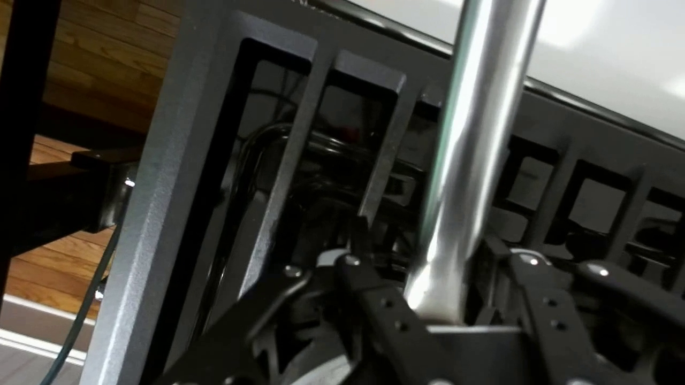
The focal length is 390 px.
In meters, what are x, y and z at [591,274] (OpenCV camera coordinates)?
(0.073, 0.023, 0.117)

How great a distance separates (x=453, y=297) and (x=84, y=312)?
0.435 m

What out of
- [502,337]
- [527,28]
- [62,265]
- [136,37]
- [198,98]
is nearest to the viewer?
[502,337]

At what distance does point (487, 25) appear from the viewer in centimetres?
13.2

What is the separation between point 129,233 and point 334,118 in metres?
0.140

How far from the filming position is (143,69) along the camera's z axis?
112.8 cm

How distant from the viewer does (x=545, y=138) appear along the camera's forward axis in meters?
0.229

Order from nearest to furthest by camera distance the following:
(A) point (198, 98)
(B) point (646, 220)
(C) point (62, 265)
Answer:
(A) point (198, 98) → (B) point (646, 220) → (C) point (62, 265)

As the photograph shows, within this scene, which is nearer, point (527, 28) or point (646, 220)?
point (527, 28)

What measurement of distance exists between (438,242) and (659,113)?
0.229 m

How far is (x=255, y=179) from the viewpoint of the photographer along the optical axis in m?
0.259

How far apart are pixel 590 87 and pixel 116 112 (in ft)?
4.017

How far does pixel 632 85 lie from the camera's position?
0.267m

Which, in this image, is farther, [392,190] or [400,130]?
[392,190]

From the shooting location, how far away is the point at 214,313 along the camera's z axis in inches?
10.67

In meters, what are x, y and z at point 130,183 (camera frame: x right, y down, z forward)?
(-0.321, -0.017, 0.585)

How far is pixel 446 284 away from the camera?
6.14 inches

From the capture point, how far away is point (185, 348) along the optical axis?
275 millimetres

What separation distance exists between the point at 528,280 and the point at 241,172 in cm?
19.1

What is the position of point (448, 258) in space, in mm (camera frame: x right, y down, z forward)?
(40, 25, 154)

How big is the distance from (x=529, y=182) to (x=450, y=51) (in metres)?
0.108

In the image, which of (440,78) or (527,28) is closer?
(527,28)

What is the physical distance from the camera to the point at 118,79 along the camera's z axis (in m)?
1.128
